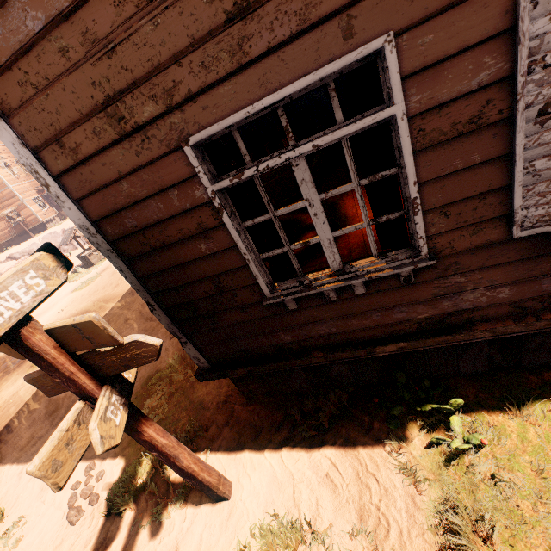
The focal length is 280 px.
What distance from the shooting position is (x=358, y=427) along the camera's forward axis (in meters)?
3.13

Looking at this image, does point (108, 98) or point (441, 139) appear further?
point (108, 98)

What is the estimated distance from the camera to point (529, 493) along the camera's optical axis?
7.23 feet

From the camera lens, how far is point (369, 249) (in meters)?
4.21

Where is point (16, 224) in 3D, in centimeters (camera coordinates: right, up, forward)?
(-2760, 546, 2939)

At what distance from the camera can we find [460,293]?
235cm

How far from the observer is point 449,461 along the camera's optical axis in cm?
254

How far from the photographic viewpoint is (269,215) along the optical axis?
2.24m

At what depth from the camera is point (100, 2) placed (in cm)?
158

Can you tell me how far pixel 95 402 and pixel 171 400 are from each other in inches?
116

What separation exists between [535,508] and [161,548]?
3.52 m

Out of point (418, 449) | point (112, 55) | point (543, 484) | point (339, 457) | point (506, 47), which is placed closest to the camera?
point (506, 47)

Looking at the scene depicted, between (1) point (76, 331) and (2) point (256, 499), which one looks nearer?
(1) point (76, 331)

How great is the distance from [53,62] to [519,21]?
2671 millimetres

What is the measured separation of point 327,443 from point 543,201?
9.72 feet

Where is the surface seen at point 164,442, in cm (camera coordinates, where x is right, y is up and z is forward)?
(-101, -151, 250)

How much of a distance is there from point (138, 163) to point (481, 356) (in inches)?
147

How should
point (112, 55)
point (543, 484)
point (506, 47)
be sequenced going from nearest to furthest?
point (506, 47)
point (112, 55)
point (543, 484)

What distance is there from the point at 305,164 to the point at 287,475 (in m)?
3.20

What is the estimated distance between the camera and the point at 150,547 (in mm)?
3012

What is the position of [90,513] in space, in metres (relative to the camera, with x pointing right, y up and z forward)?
(-2.48, -3.20, 3.71)

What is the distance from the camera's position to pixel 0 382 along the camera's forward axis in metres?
8.51
